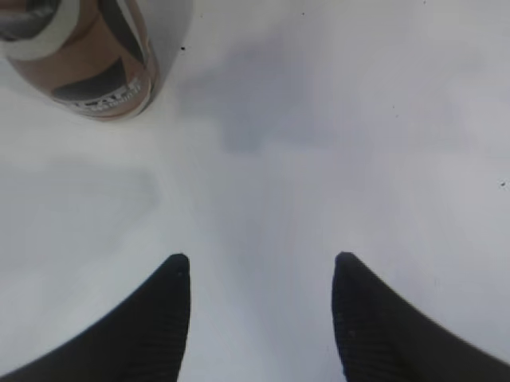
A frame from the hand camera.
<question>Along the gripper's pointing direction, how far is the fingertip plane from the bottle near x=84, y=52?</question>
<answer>4.4 cm</answer>
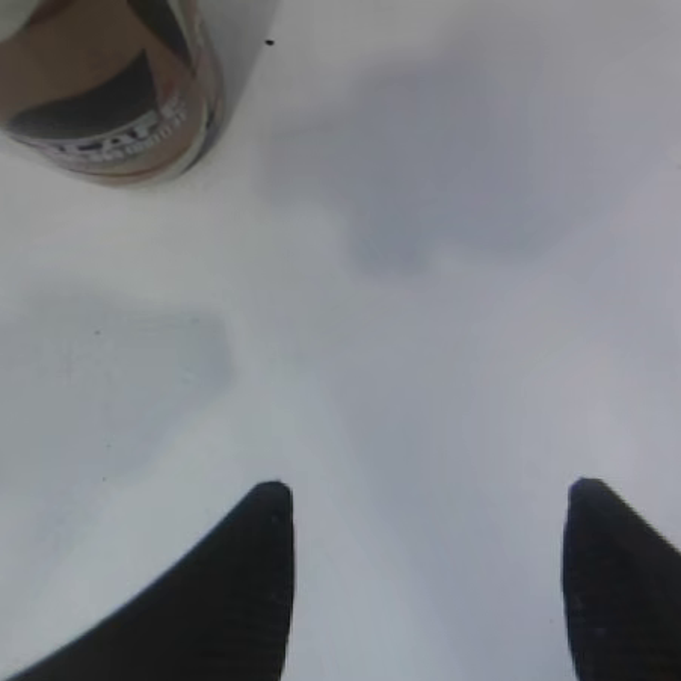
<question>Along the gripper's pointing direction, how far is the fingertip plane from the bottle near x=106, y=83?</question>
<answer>5.5 cm</answer>
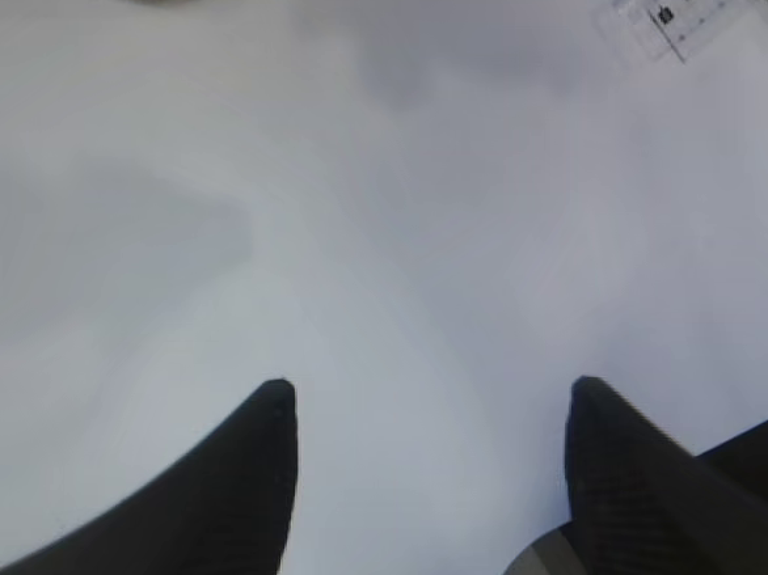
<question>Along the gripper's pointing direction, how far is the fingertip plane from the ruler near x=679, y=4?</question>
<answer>17.8 cm</answer>
